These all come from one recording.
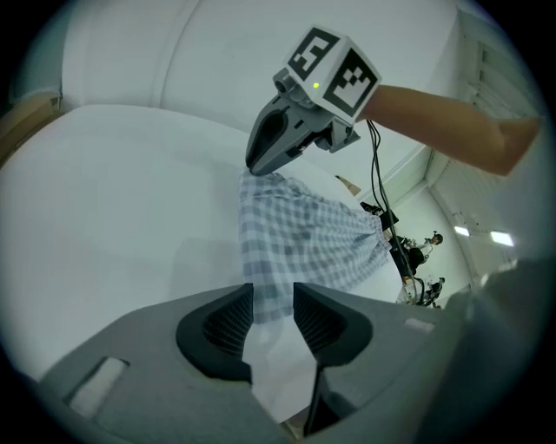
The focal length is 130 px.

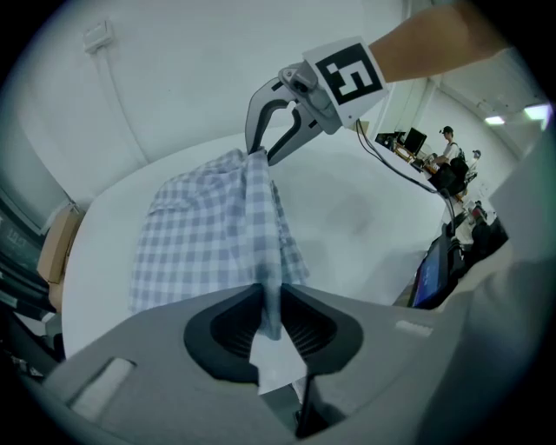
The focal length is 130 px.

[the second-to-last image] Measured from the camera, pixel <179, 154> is 7.1 in away.
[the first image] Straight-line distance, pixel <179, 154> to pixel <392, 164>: 67.4 in.
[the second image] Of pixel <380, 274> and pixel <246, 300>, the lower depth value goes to pixel <246, 300>.
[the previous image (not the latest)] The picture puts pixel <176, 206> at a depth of 5.2 in.
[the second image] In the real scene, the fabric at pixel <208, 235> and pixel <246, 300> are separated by 5.2 in, point to point.
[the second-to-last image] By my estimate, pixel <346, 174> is 37.6 in from the camera.
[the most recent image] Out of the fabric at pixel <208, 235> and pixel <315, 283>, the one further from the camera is the fabric at pixel <208, 235>.
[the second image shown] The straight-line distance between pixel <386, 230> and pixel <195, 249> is 12.1 in.
